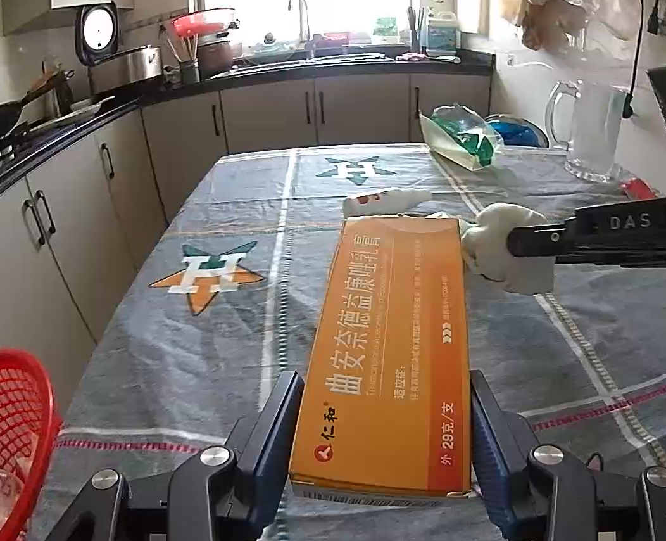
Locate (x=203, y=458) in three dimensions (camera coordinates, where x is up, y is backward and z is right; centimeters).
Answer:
(-4.2, -7.8, -3.1)

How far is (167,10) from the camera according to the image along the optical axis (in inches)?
61.83

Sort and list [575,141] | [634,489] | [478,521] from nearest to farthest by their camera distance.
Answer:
1. [634,489]
2. [478,521]
3. [575,141]

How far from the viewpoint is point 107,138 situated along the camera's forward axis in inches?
45.31

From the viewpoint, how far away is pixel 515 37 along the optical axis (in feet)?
3.544

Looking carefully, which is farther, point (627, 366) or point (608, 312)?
point (608, 312)

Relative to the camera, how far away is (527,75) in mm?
1057

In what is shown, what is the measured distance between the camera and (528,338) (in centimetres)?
24.0

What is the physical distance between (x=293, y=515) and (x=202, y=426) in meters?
0.075

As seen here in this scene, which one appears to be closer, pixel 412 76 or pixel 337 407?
pixel 337 407

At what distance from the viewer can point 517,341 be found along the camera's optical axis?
23.9cm

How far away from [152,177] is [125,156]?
0.802ft

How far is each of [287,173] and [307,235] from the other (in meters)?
0.179

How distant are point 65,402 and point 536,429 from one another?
3.668 feet

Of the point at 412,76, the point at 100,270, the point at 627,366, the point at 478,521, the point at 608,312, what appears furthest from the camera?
the point at 412,76

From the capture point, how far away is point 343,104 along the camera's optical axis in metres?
1.413

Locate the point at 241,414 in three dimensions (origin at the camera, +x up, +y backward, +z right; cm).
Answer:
(-8.1, -20.7, -5.4)

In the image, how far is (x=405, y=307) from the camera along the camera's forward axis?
120mm

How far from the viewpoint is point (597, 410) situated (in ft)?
0.595

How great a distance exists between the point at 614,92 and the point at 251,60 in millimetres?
1769

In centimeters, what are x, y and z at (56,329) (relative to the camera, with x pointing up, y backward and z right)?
(-15.3, -86.4, -76.8)

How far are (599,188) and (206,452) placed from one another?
58.2cm

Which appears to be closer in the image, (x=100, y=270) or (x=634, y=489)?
(x=634, y=489)
